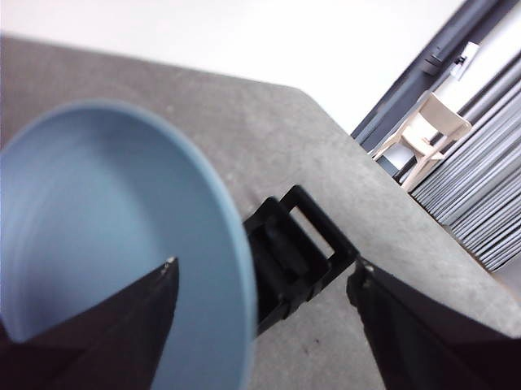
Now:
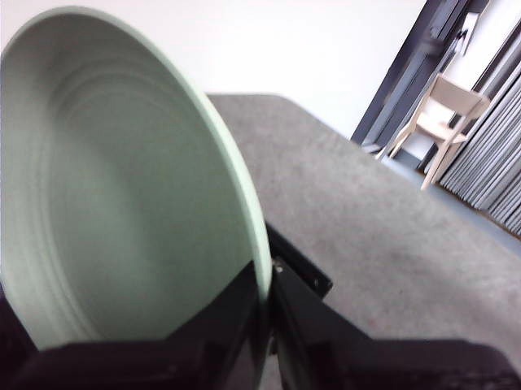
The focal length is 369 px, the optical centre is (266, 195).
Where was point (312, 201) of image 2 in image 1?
[328, 191]
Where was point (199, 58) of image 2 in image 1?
[246, 47]
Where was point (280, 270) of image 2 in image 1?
on the gripper
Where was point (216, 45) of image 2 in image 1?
[263, 38]
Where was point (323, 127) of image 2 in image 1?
[336, 127]
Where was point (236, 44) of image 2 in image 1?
[279, 40]
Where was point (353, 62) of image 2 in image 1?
[367, 71]
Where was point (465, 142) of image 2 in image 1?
[441, 160]
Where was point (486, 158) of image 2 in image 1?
[457, 178]
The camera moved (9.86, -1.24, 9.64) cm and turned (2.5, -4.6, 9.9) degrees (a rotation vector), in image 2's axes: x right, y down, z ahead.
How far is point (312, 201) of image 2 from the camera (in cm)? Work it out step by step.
In image 1: (328, 191)
Lens distortion: small
Corrected for the turn = (328, 191) rotated by (-2.5, 4.6, -9.9) degrees = (359, 194)
Shift in x = 359 - 312 = 47 px
Pixels from centre = 359 - 266 = 93 px
Depth = (focal length * move right - pixels from centre * move ahead) / shift = (369 * 9.86 - 93 * 9.64) / 47 = (3638.34 - 896.52) / 47 = 2741.82 / 47 = 58.3 cm
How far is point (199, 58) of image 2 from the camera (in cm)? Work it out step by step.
In image 1: (246, 47)
Lens distortion: small
Corrected for the turn = (246, 47) rotated by (-2.5, 4.6, -9.9) degrees = (252, 69)
Shift in x = 252 - 199 = 53 px
Pixels from centre = 252 - 266 = -14 px
Depth = (focal length * move right - pixels from centre * move ahead) / shift = (369 * 9.86 - (-14) * 9.64) / 53 = (3638.34 - (-134.96)) / 53 = 3773.3 / 53 = 71.2 cm
